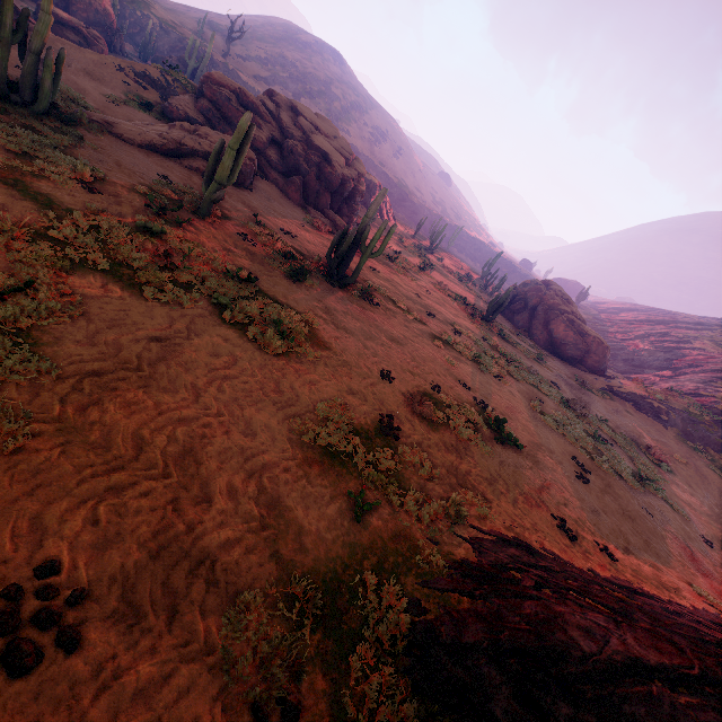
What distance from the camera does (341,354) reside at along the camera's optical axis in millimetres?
9820

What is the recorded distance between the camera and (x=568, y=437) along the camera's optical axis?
48.6 ft

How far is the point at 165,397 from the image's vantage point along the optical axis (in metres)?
5.48

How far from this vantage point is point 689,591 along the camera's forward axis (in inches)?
355

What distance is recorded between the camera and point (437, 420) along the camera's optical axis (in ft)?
32.0

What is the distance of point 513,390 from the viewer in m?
16.2

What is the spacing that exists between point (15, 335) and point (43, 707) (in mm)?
4396

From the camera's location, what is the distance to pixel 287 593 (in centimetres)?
421

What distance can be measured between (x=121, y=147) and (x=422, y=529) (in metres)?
16.0

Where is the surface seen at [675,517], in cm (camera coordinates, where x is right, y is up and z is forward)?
(1257, -625, 1444)

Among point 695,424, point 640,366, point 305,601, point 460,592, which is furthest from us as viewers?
point 640,366

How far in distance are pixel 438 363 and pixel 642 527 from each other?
8395 millimetres

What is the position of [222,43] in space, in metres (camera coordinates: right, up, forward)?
(-23.21, 53.33, 60.62)

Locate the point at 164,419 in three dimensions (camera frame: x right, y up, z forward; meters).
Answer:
(-2.82, -0.83, 5.18)

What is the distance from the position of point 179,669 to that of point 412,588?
2.99 meters

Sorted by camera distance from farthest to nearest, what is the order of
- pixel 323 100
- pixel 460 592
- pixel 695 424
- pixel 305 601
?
1. pixel 323 100
2. pixel 695 424
3. pixel 460 592
4. pixel 305 601

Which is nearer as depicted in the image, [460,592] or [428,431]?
[460,592]

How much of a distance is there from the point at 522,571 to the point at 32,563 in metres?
5.90

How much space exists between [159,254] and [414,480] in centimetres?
748

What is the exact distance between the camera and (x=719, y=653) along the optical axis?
14.5ft

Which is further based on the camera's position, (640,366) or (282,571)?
(640,366)

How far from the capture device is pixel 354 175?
26.0 m

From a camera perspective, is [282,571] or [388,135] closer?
[282,571]
